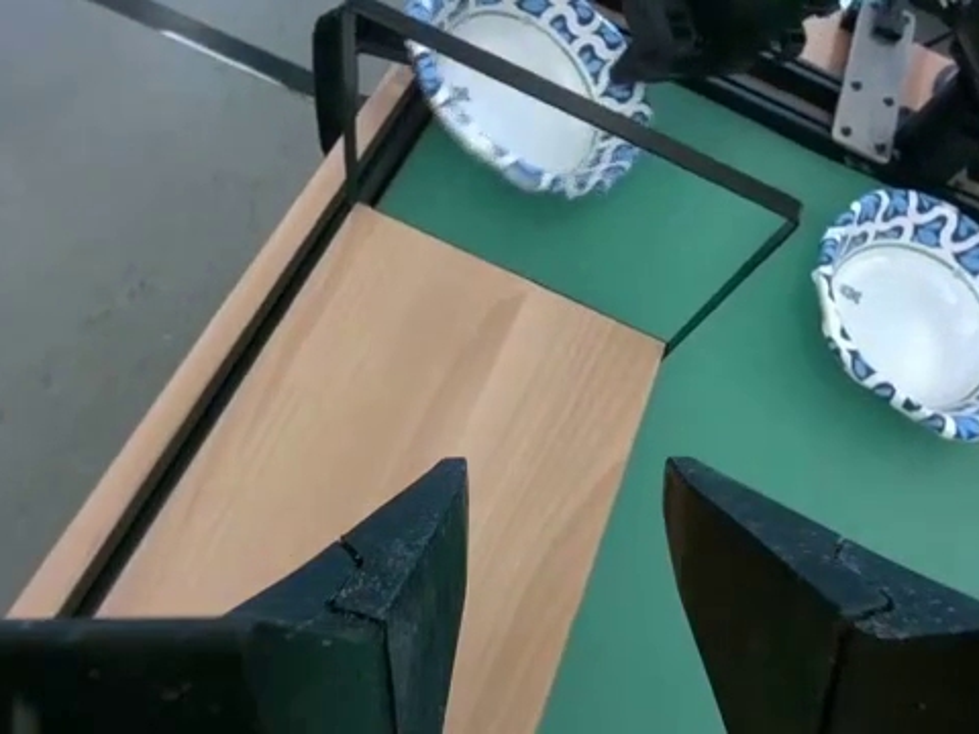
Q1. Side offset from my fingertips to the shelf board at (423, 388)? No need to be exact. Spell it out.
A1. six centimetres to the left

Q2. By how much should the gripper move forward to bring its tips level with the shelf board at (423, 388)? No need to be exact. Spell it out.
A2. twenty-three centimetres

